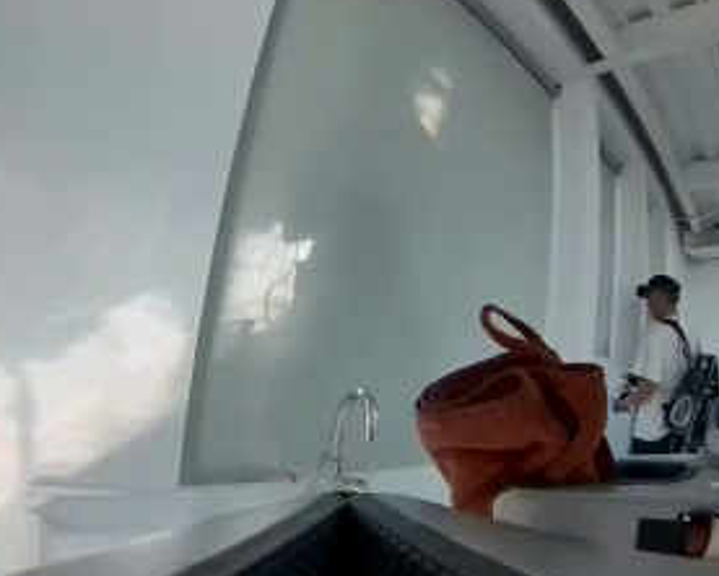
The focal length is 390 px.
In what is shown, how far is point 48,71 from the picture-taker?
19.32 inches

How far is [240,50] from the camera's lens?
2.319 ft

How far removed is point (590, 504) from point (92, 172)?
0.714 meters

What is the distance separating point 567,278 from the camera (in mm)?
1911

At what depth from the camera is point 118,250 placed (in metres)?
0.564

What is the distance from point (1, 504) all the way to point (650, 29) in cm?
325.6

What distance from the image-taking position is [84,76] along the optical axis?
0.529m

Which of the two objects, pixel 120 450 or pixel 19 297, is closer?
pixel 19 297

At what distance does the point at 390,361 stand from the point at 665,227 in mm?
3893

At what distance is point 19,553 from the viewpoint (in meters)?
0.418

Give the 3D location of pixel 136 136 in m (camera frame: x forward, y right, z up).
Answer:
(0.586, -0.374, 0.261)

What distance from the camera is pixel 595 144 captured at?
6.795 ft

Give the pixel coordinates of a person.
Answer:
(650, 351)

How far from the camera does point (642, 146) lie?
9.256 ft

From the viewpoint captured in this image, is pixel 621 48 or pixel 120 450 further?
pixel 621 48

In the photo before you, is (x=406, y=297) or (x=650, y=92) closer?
(x=406, y=297)

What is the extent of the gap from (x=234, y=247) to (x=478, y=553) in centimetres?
85.4

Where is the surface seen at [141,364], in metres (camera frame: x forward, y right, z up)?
(0.578, -0.356, -0.123)
